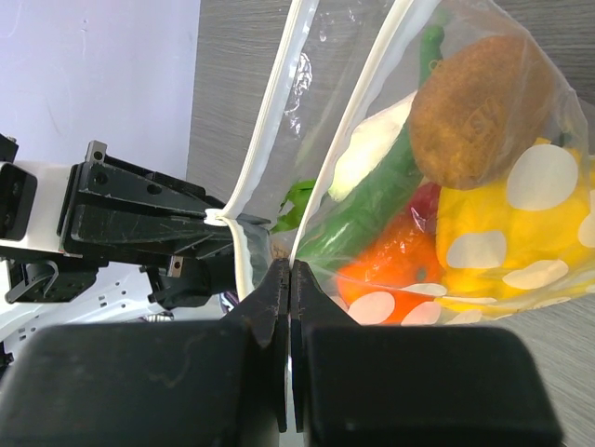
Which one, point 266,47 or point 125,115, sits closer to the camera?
point 266,47

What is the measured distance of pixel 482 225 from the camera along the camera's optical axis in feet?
0.66

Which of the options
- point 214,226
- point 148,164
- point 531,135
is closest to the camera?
point 531,135

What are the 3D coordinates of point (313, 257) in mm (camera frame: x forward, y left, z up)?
(206, -8, -19)

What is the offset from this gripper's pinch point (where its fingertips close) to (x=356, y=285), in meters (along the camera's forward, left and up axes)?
(0.066, -0.037, -0.019)

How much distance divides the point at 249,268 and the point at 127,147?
0.64 metres

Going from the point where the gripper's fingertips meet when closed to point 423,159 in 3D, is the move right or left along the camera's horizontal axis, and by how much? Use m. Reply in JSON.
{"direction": "right", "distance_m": 0.070}

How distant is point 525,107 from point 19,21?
709mm

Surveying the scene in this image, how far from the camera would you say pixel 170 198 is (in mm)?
243

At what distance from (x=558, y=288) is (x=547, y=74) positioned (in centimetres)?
12.6

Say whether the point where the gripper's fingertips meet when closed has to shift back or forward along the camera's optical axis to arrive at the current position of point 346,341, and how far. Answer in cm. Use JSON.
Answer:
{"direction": "back", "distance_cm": 11.5}

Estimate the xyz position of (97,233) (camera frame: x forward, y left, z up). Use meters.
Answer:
(0.226, 0.126, -0.006)

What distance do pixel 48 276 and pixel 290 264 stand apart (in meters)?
0.21

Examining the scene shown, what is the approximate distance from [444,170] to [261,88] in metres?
0.40

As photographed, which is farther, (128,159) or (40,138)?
(128,159)

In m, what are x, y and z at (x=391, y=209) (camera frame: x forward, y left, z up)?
(0.207, -0.053, 0.008)

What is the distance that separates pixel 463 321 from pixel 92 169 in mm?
267

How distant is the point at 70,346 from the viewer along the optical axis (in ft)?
0.11

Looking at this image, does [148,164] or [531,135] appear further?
[148,164]

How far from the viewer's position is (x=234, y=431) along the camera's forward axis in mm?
34

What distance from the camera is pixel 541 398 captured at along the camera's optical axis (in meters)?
0.03

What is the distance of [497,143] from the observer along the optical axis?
188 mm

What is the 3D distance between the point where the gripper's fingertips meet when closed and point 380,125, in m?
0.10

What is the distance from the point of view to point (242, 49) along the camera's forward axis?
55.6 cm

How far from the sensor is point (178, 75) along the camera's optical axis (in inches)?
28.94

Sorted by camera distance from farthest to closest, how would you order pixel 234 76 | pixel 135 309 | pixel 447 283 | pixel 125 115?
pixel 125 115
pixel 234 76
pixel 135 309
pixel 447 283

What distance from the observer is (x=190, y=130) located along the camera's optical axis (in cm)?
75.2
